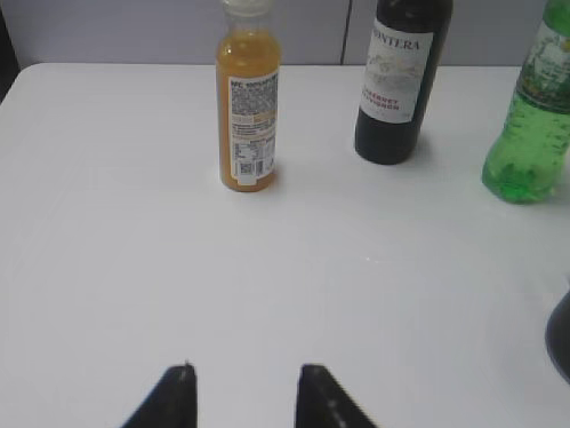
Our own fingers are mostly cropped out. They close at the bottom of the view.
Query: I need to center on the sprite bottle seen at (555, 96). Shift left or right?
Result: right
Query: Estimate how much forward motion is left before the fingertips come level with the sprite bottle seen at (555, 96). (in m)
Result: 0.322
